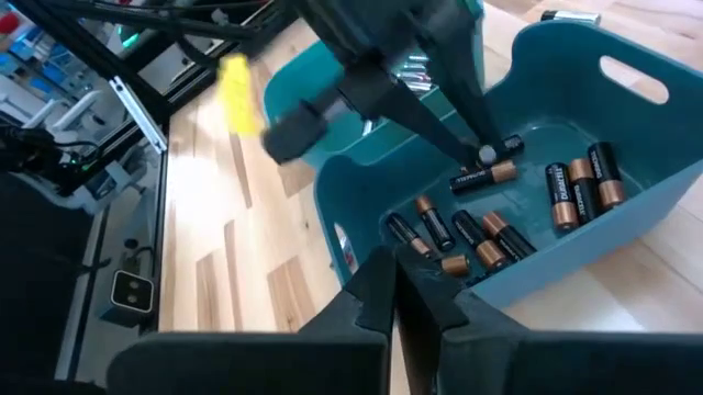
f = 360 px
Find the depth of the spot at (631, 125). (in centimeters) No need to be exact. roughly 22 centimeters
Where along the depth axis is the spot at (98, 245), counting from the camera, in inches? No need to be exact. roughly 100 inches
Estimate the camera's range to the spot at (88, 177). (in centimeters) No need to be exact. roughly 73 centimeters
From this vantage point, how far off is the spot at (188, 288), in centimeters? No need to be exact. roughly 39 centimeters
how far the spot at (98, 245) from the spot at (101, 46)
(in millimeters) roughly 2433 millimeters
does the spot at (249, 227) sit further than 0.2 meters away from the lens yes
